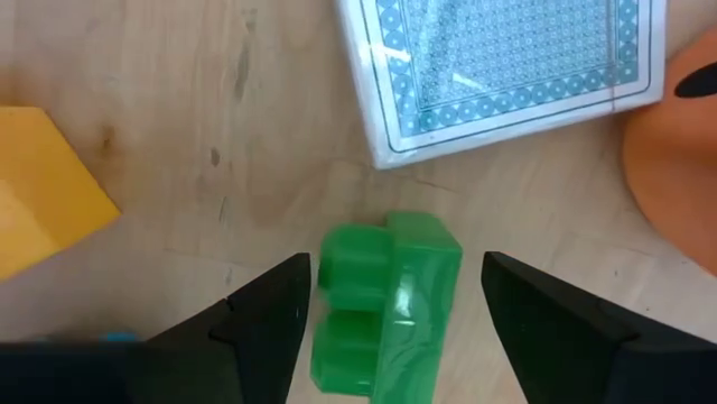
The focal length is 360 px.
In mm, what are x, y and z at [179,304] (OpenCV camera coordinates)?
(-63, 36, 126)

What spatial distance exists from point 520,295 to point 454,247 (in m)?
0.021

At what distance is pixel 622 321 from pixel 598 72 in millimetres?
76

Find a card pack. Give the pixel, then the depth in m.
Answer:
(505, 67), 0.101 m

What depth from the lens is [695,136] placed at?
0.317 ft

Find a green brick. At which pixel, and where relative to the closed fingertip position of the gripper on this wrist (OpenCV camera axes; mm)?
[385,302], offset (-4, 9, -8)

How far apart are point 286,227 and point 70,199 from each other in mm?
60

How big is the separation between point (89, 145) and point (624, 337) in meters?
0.140

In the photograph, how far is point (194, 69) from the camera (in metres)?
0.107

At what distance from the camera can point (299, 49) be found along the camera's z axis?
0.360 feet

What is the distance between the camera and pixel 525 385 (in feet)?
0.271

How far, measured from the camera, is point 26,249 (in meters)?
0.084

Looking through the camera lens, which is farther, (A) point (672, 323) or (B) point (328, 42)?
(A) point (672, 323)

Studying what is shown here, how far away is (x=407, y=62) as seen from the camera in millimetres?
97

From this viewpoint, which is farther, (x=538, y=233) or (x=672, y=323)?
(x=672, y=323)

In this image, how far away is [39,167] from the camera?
90mm

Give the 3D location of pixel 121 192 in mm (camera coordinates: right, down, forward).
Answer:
(-75, -3, 113)

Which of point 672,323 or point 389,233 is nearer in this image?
point 389,233

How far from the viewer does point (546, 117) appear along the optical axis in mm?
107
